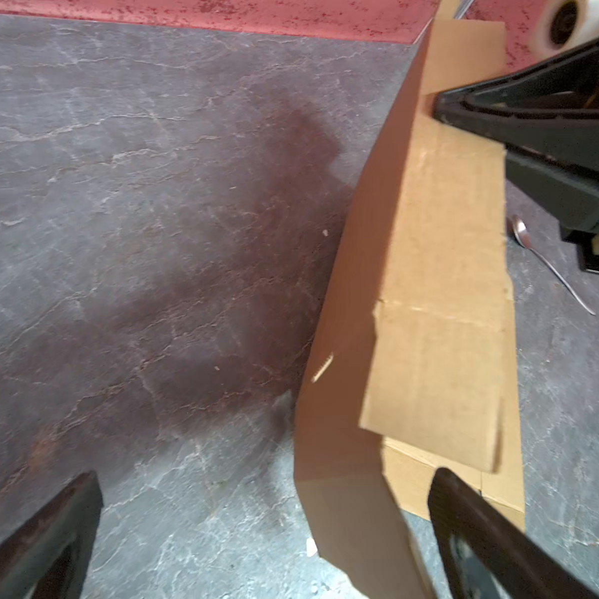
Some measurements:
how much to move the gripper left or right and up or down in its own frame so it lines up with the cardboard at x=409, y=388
The gripper should go 4.3 centimetres right and 2.1 centimetres up.

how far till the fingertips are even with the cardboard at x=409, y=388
1.5 centimetres from the fingertips.

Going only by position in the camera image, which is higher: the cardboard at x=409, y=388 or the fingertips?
In the camera image, the cardboard at x=409, y=388 appears higher than the fingertips.

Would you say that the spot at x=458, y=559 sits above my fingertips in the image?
No.

